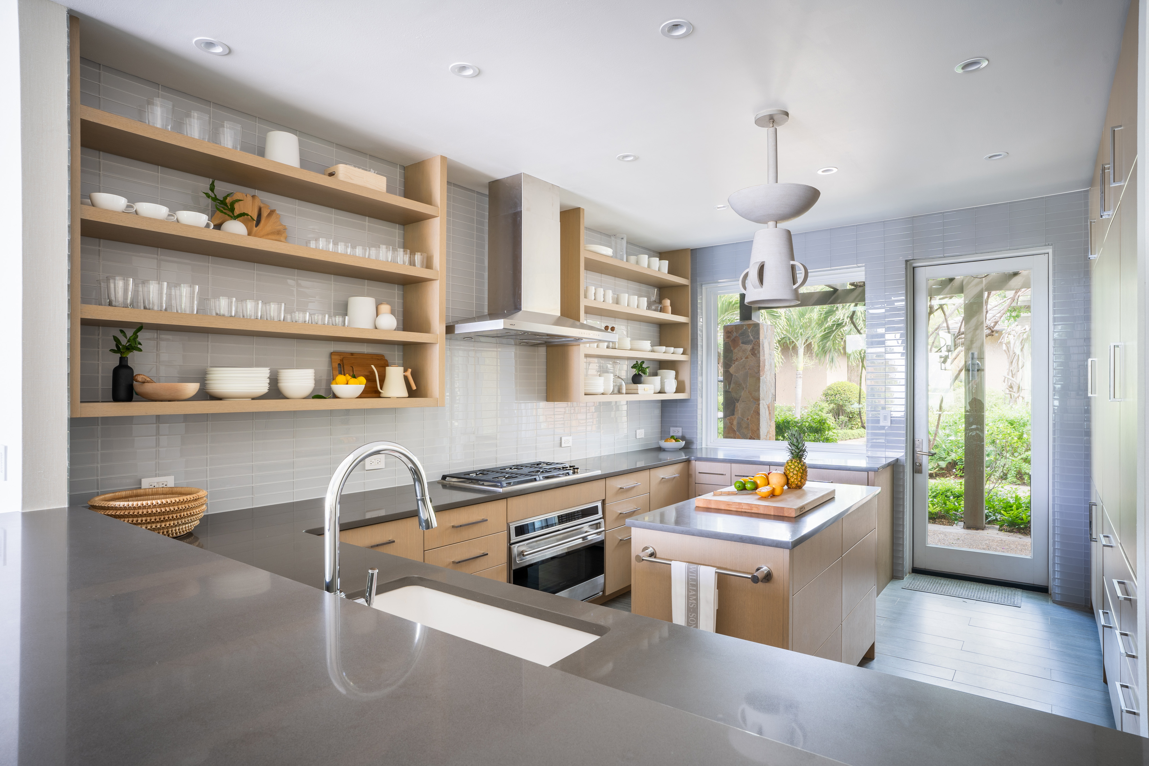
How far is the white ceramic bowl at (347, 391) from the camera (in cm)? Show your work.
Opposite edges: (330, 387), (364, 388)
True size ~ 15.4 cm
Apparent size = sqrt((364 - 330)**2 + (388 - 387)**2) = 34 px
Focal length ~ 620 px
Distance from the camera = focal length * true size / apparent size = 620 * 15.4 / 34 = 280.8 cm
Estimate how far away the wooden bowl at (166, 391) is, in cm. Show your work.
Opposite edges: (134, 389), (198, 390)
True size ~ 23.5 cm
Apparent size = sqrt((198 - 134)**2 + (390 - 389)**2) = 64 px
Distance from the camera = focal length * true size / apparent size = 620 * 23.5 / 64 = 227.7 cm
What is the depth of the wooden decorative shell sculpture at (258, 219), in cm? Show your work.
Opposite edges: (212, 216), (286, 239)
True size ~ 33.9 cm
Apparent size = sqrt((286 - 212)**2 + (239 - 216)**2) = 77 px
Distance from the camera = focal length * true size / apparent size = 620 * 33.9 / 77 = 273.0 cm
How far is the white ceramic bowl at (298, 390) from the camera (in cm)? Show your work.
Opposite edges: (278, 386), (314, 387)
True size ~ 15.5 cm
Apparent size = sqrt((314 - 278)**2 + (387 - 386)**2) = 36 px
Distance from the camera = focal length * true size / apparent size = 620 * 15.5 / 36 = 266.9 cm
